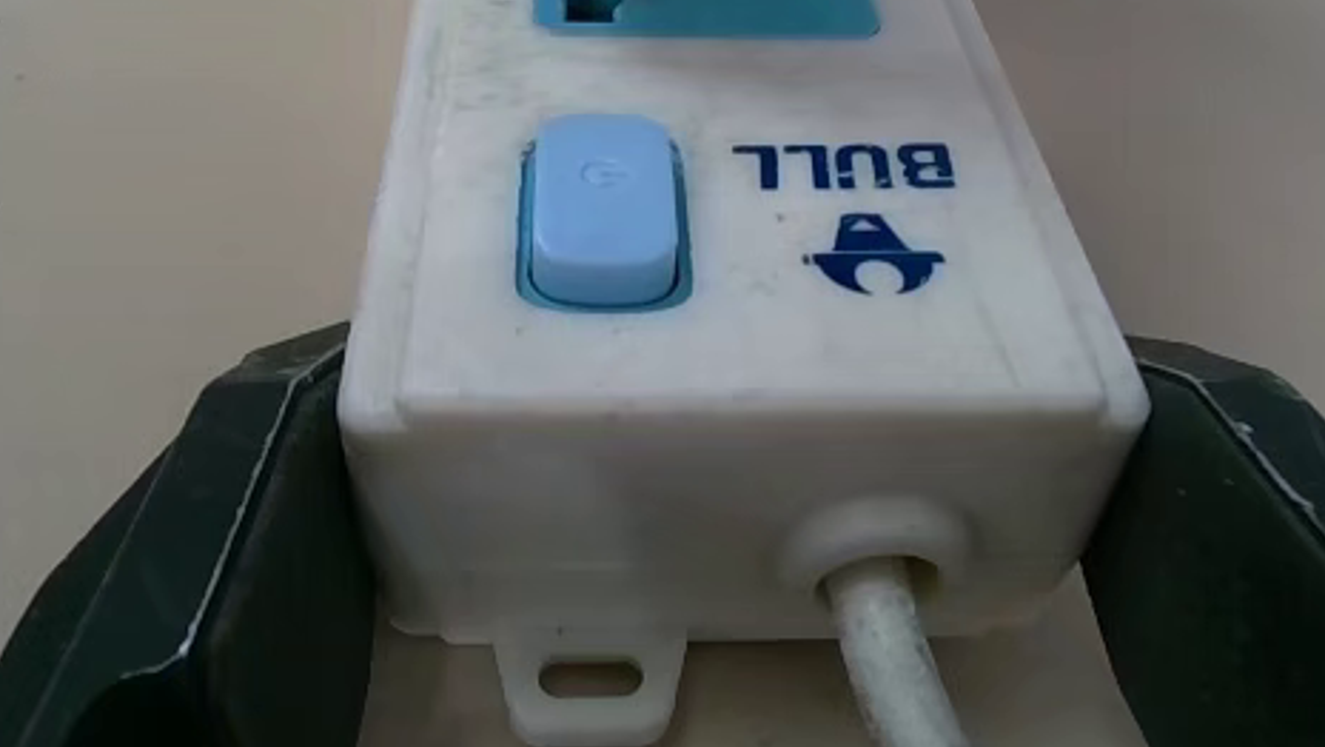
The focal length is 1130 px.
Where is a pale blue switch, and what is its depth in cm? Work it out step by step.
Pixel: (605, 201)
Endpoints: (531, 210), (676, 210)
Span in pixels = 676 − 531 = 145 px
Actual span ≈ 1.0 cm
Distance from the camera = focal length × actual span / span in pixels = 1130 × 1.0 / 145 = 7.8 cm
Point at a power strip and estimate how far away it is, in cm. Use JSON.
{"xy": [733, 315], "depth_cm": 7.8}
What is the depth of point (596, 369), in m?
0.074
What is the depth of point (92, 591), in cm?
6.1
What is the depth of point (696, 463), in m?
0.076
